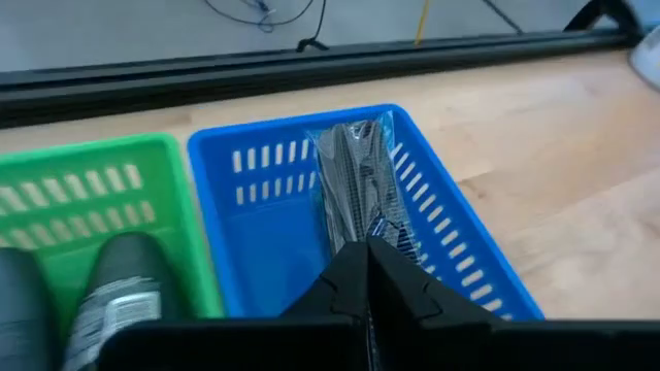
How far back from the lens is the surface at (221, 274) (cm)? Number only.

12.1

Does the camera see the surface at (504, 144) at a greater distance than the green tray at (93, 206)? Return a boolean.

true

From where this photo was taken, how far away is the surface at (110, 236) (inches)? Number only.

6.5

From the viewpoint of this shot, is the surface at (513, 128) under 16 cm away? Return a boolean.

false

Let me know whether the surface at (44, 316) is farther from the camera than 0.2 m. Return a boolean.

false

